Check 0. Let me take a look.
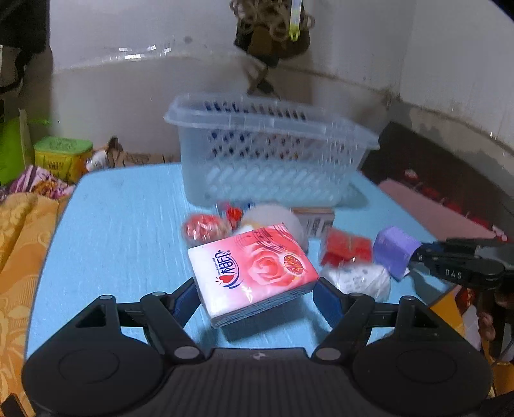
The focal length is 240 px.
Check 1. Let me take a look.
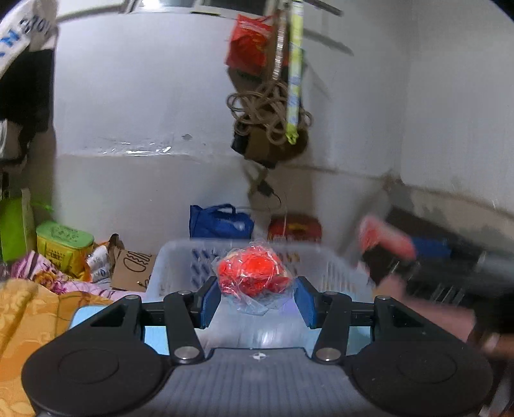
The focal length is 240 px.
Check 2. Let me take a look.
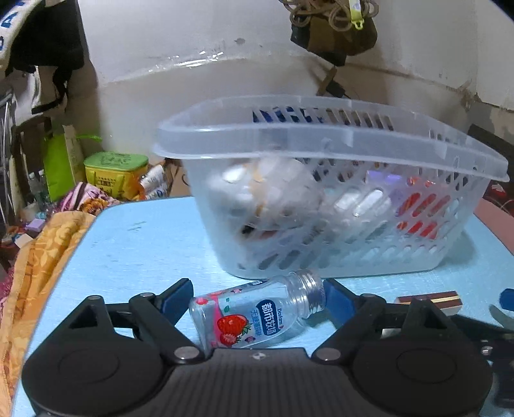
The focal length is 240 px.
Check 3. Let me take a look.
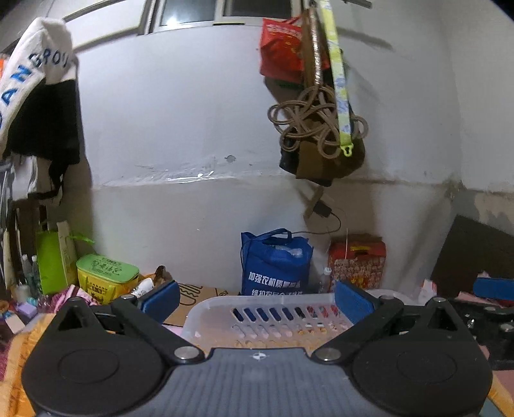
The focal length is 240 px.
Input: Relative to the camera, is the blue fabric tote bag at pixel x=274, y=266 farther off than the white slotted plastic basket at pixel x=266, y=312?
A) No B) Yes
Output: B
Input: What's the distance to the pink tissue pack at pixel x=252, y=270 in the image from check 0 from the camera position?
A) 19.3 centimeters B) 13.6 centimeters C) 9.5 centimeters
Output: B
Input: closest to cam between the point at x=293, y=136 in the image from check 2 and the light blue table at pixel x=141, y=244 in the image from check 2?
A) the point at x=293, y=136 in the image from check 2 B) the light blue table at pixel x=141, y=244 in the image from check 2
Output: A
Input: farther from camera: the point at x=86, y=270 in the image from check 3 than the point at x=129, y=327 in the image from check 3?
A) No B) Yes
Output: B
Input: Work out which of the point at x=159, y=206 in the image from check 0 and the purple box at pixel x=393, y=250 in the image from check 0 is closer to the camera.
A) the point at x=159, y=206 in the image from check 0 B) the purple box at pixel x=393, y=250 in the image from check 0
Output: B
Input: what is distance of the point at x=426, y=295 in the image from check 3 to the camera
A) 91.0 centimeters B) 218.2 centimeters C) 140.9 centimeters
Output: A
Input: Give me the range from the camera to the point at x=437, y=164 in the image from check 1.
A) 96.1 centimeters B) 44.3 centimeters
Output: A
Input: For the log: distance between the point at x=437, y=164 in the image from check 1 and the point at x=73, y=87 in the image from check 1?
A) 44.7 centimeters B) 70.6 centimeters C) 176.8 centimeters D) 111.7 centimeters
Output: C
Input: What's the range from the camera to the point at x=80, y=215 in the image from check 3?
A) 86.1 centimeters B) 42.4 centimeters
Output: A
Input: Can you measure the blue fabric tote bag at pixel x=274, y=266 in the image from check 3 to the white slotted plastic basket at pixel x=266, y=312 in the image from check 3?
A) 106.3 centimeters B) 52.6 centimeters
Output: B
